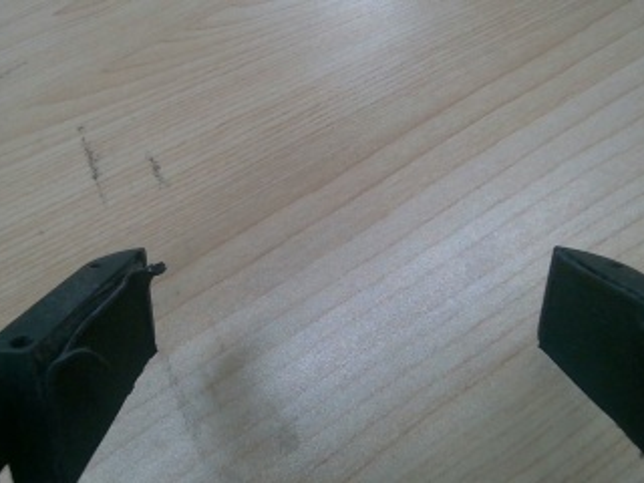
Depth reading at the surface at 67,369? Use cm.
6.2
So is the surface at 576,47 further from the camera than 7.5 cm, would you say?
yes
Which is the far one, the surface at 310,45 or the surface at 242,411?
surface at 310,45
Please report how much more distance separates the camera from the surface at 409,117 than from the surface at 540,214. Use cm.
2.0
What distance separates the surface at 67,369 from the surface at 242,411? Use cm.
6.2
Judging from the image, how far is the surface at 248,159 from the surface at 409,117? Use cm.
5.8
Give me the depth of the surface at 248,159. Use cm.
15.3
